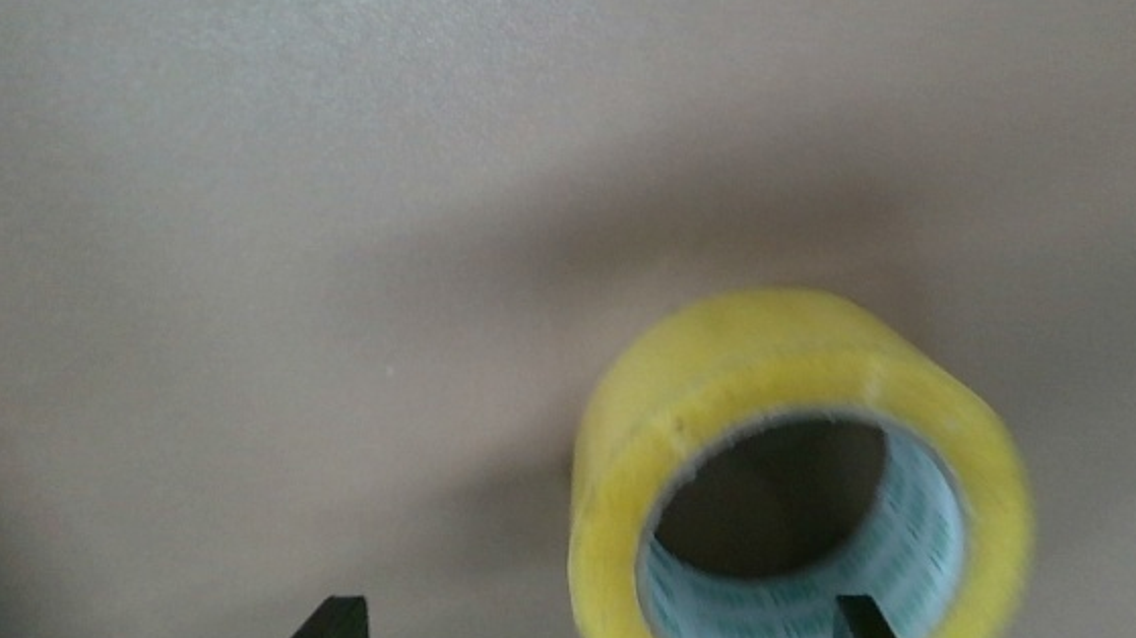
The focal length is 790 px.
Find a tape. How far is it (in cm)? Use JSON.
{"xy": [752, 383], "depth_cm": 15.5}
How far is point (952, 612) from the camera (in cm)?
18.2
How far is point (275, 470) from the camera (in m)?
0.21
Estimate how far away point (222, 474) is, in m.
0.21
